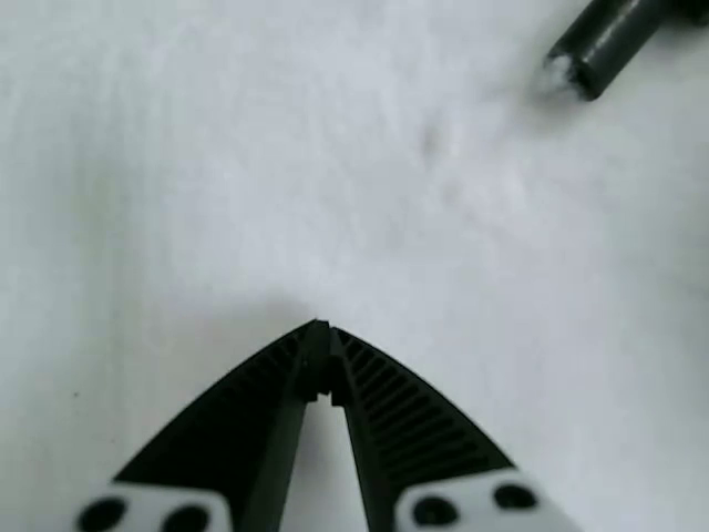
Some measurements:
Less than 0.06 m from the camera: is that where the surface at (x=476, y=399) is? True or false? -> False.
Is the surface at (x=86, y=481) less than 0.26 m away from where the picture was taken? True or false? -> True.
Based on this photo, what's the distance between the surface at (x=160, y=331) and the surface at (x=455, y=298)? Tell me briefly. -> Roughly 0.087 m.
